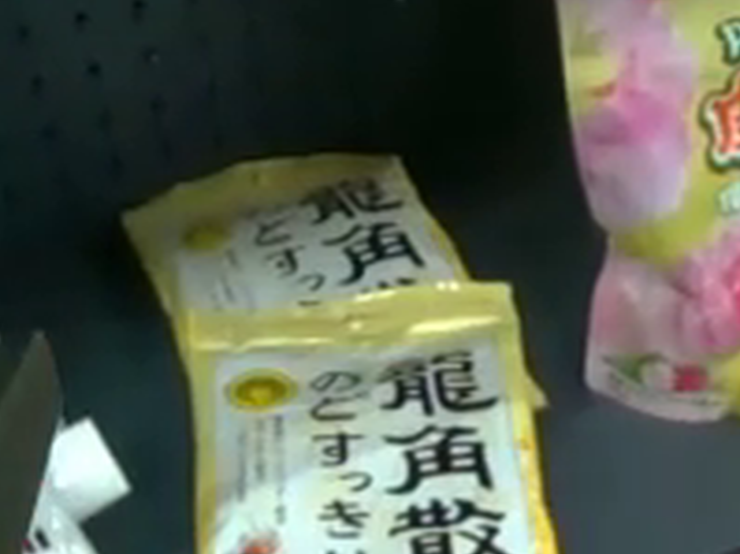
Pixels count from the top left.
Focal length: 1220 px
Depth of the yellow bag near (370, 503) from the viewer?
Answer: 42.8 centimetres.
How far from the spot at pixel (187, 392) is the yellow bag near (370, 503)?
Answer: 11.0 centimetres.
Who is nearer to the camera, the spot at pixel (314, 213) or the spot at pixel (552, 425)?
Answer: The spot at pixel (552, 425).
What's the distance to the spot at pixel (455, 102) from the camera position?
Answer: 62.7 centimetres.
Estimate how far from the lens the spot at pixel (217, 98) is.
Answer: 58.1 centimetres.
